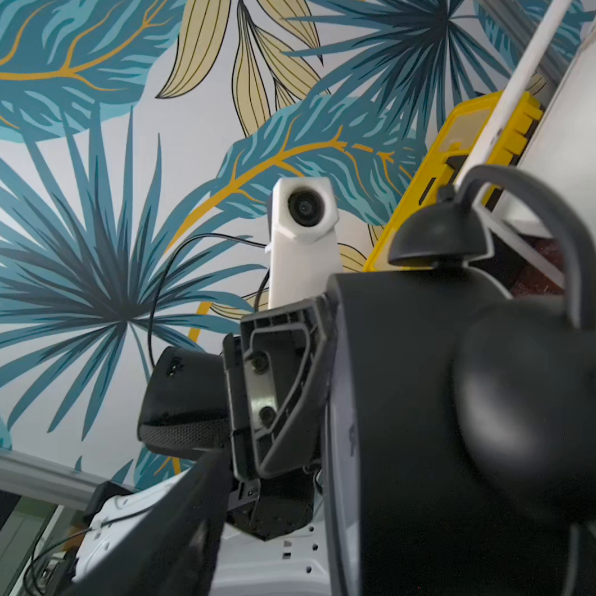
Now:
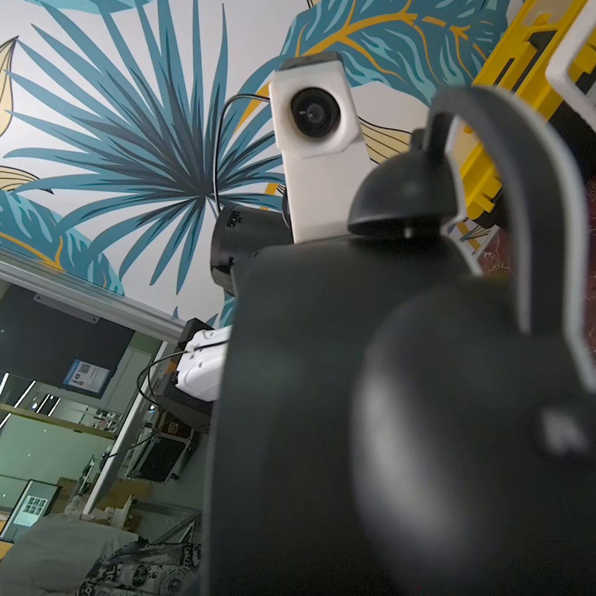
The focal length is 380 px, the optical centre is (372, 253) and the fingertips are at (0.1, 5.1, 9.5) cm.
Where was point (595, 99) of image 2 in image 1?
[501, 215]
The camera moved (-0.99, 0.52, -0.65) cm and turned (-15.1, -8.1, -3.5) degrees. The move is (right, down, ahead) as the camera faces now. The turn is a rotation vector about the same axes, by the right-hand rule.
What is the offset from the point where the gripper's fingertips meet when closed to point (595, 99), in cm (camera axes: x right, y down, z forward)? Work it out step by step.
In image 1: (501, 215)
Lens distortion: small, but non-square pixels can throw off triangulation
Depth by eye ≈ 16.3 cm
Right of the camera ≈ 9.6 cm
Down from the camera ≈ -6.2 cm
Offset = (right, down, depth) − fingertips = (9.6, -6.2, 16.3) − (0.1, 5.1, 9.5) = (9.5, -11.3, 6.8) cm
Between the fingers? no
